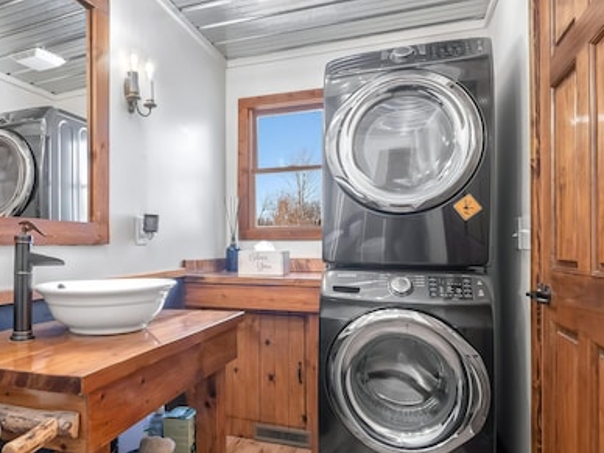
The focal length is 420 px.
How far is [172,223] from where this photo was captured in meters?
2.33

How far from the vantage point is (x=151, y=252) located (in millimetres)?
2111

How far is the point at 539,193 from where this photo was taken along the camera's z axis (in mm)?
1622

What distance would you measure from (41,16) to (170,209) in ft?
3.52

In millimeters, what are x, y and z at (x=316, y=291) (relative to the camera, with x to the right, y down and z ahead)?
(65, 357, 2250)

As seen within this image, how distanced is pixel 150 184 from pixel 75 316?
116cm

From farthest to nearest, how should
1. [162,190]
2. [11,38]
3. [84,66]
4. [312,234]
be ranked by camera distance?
[312,234] > [162,190] > [84,66] > [11,38]

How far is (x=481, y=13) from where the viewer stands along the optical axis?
2.73 meters

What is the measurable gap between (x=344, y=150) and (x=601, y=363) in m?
1.21

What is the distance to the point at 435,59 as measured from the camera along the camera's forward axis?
1.90 m

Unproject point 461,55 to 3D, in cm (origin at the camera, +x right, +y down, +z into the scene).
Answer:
(64, -70, 188)

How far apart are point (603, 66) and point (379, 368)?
1.29m

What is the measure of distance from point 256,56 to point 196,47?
1.66 ft

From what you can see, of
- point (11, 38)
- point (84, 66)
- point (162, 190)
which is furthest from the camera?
point (162, 190)

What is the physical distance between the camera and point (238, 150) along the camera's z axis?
10.1ft

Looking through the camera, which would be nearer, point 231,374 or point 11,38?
point 11,38

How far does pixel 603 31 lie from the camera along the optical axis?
3.92 ft

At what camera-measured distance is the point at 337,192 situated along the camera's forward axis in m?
1.97

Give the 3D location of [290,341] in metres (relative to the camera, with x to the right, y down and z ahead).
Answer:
(-0.08, 0.65, 2.31)

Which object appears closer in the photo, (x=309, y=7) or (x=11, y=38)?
(x=11, y=38)

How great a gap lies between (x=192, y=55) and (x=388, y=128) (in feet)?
4.69

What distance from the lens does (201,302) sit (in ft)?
7.76

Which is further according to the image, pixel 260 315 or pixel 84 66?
pixel 260 315
